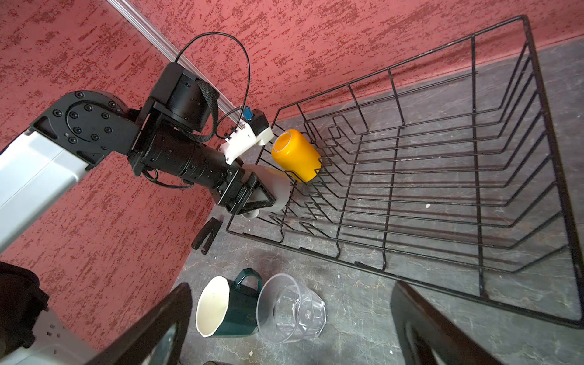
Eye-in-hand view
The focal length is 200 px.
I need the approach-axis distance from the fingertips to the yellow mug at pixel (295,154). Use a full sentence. The along-axis distance from the fingertips to the yellow mug at pixel (295,154) works out to 13.4 in.
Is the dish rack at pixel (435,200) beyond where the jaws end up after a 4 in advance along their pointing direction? yes
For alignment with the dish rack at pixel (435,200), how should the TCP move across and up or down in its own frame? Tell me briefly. It's 9.1 in to the right and 3.4 in down.
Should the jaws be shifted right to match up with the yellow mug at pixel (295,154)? yes
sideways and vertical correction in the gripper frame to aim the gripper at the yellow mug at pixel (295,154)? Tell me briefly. You'd move 0.4 in to the right and 2.3 in down.
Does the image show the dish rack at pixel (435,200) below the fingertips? No.
